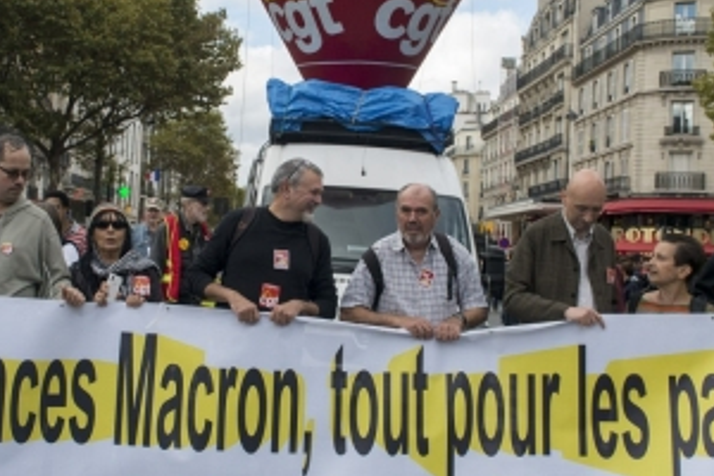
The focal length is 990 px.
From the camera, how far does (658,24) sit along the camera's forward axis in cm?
5390

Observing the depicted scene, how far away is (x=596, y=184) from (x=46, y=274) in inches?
103

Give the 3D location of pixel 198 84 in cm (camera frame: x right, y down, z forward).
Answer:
(-598, -580, 3704)

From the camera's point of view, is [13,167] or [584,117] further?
[584,117]

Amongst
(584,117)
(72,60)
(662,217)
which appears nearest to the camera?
(72,60)

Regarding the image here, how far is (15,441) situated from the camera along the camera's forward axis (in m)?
4.28

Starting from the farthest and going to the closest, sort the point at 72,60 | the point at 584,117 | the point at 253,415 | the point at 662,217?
1. the point at 584,117
2. the point at 662,217
3. the point at 72,60
4. the point at 253,415

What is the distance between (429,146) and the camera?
8.80 meters

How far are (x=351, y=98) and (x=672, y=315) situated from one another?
4.90 meters

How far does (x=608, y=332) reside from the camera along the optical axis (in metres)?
4.53

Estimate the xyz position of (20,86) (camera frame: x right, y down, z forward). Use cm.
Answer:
(-1242, -557, 3578)

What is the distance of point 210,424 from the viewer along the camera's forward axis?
436cm

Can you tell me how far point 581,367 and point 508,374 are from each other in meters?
0.33

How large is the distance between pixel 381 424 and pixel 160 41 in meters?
33.0

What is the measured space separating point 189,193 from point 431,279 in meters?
5.06

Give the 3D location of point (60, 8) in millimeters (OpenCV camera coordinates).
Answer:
(-10497, -8138, 34426)

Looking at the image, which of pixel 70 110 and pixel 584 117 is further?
pixel 584 117

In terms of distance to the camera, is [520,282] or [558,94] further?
[558,94]

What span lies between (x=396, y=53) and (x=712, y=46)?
28.8m

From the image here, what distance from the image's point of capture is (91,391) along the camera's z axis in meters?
4.35

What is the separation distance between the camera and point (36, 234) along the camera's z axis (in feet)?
15.1

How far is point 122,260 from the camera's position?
514 cm

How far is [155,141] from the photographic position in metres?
75.2
